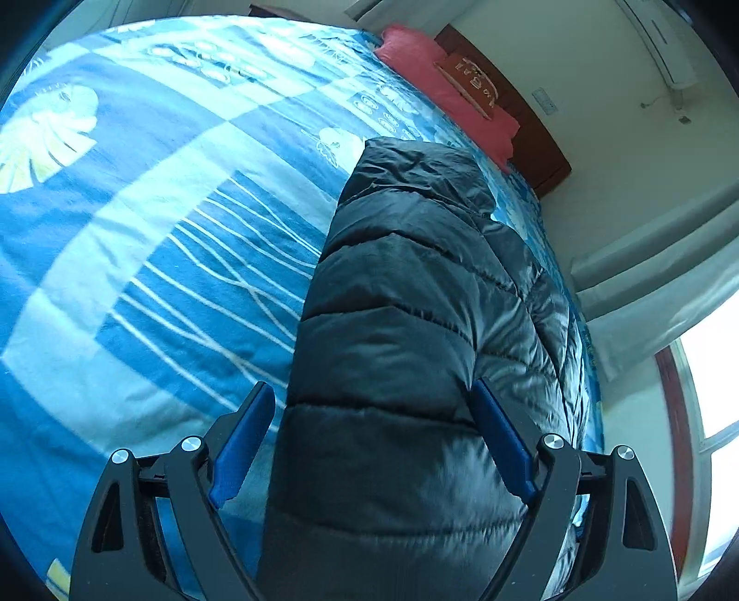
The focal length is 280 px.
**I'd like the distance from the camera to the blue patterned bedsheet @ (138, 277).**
10.2 cm

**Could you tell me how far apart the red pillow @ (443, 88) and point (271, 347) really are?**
126.7 cm

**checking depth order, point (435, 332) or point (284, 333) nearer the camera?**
Point (435, 332)

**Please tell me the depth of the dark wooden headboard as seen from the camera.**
122.6 cm

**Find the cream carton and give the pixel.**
Cream carton not visible

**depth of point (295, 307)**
16.2 cm

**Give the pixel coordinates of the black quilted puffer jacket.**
(407, 323)

